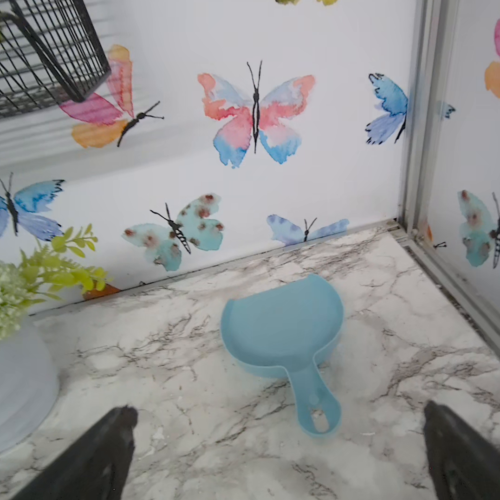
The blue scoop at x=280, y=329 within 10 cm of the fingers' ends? No
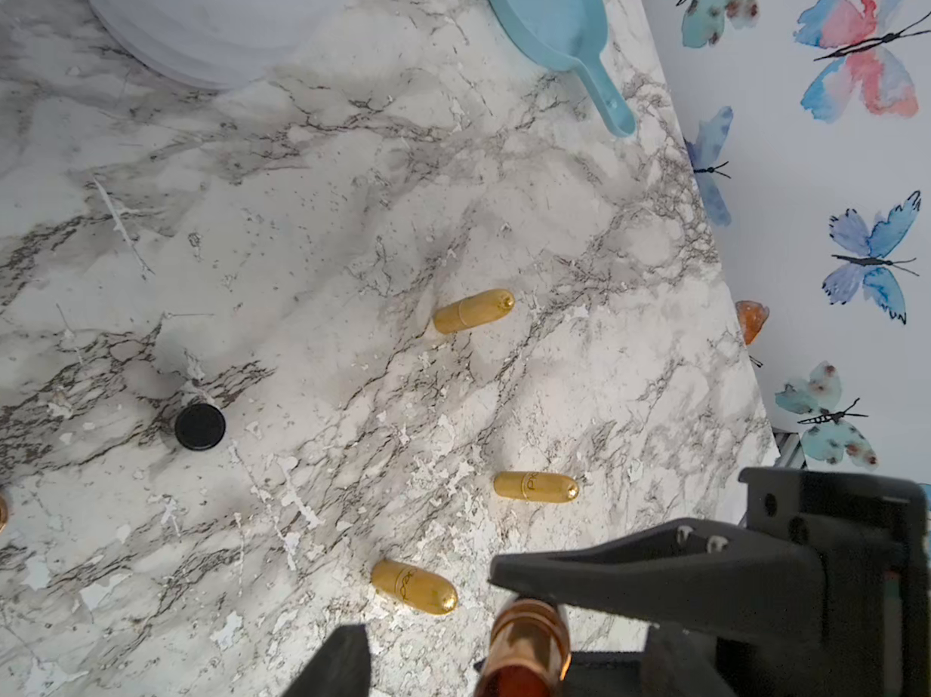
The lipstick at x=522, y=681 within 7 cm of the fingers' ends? Yes
